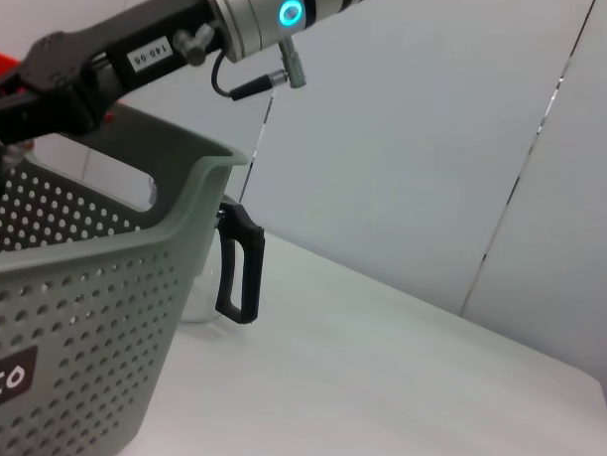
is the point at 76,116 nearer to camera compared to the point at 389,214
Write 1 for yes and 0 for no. 1
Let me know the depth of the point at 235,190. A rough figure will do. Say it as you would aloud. ninety-eight centimetres
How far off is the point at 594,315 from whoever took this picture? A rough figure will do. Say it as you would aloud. eighty-five centimetres
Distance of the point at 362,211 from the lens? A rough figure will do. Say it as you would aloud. ninety-three centimetres
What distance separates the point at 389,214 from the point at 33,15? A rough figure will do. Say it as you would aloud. fifty-four centimetres
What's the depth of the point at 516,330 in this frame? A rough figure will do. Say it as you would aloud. eighty-nine centimetres
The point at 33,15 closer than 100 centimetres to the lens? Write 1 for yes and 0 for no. 1
